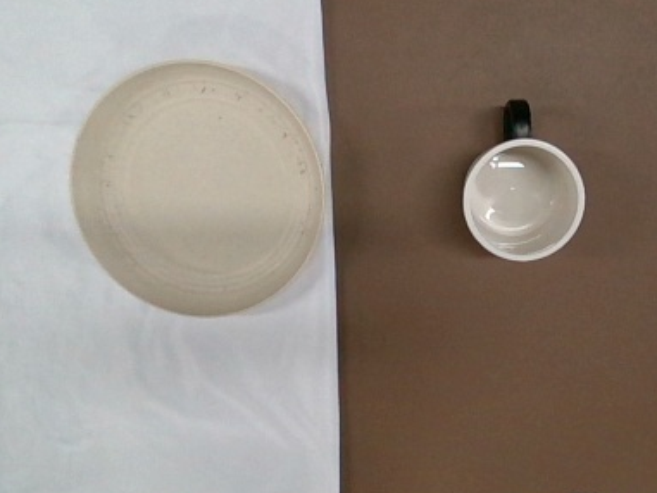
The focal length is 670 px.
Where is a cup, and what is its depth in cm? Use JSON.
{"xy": [525, 187], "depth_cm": 59.5}
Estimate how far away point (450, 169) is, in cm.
60.3
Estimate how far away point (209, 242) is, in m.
0.614
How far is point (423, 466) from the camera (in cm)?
66.4
